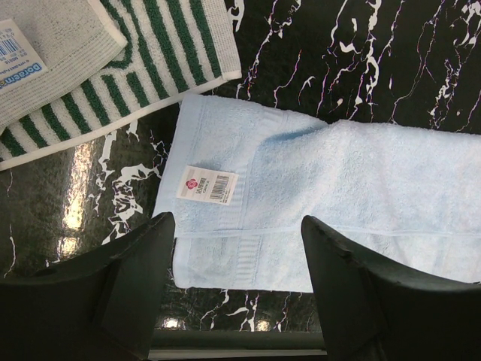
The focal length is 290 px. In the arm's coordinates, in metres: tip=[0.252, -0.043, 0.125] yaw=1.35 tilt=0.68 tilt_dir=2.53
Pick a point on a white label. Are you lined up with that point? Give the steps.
White label: pixel (201, 184)
Spot straight below the gripper: (202, 177)
Offset right in the image ~ -0.002 m
Offset up in the image ~ -0.007 m
Image right, in the arm's axes = (cos(yaw), sin(yaw)) = (cos(1.35), sin(1.35)) = (0.219, 0.976)
Image up, in the arm's axes = (-sin(yaw), cos(yaw)) = (-0.976, 0.219)
Move = offset right * image right + offset up * image up = -0.002 * (0.219, 0.976) + (-0.007) * (-0.976, 0.219) = (0.006, -0.003) m
Target = tip + move = (0.252, -0.043) + (0.006, -0.003) = (0.258, -0.046) m
Distance to move = sqrt(0.006**2 + (-0.003)**2) = 0.007 m
Lined up (within 0.02 m)? 0.007 < 0.02, so yes
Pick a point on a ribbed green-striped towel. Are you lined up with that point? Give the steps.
Ribbed green-striped towel: pixel (181, 49)
Spot straight below the gripper: (202, 177)
Offset right in the image ~ -0.014 m
Offset up in the image ~ 0.099 m
Image right, in the arm's axes = (cos(yaw), sin(yaw)) = (cos(1.35), sin(1.35)) = (0.219, 0.976)
Image up, in the arm's axes = (-sin(yaw), cos(yaw)) = (-0.976, 0.219)
Move = offset right * image right + offset up * image up = -0.014 * (0.219, 0.976) + 0.099 * (-0.976, 0.219) = (-0.100, 0.008) m
Target = tip + move = (0.252, -0.043) + (-0.100, 0.008) = (0.152, -0.035) m
Distance to move = sqrt((-0.100)**2 + 0.008**2) = 0.100 m
Lined up (within 0.02 m)? 0.100 >= 0.02, so no
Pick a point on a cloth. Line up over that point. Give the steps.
Cloth: pixel (396, 187)
Spot straight below the gripper: (202, 177)
Offset right in the image ~ 0.208 m
Offset up in the image ~ -0.022 m
Image right, in the arm's axes = (cos(yaw), sin(yaw)) = (cos(1.35), sin(1.35)) = (0.219, 0.976)
Image up, in the arm's axes = (-sin(yaw), cos(yaw)) = (-0.976, 0.219)
Move = offset right * image right + offset up * image up = 0.208 * (0.219, 0.976) + (-0.022) * (-0.976, 0.219) = (0.067, 0.198) m
Target = tip + move = (0.252, -0.043) + (0.067, 0.198) = (0.319, 0.155) m
Distance to move = sqrt(0.067**2 + 0.198**2) = 0.209 m
Lined up to begin with (within 0.02 m)? 0.209 >= 0.02, so no
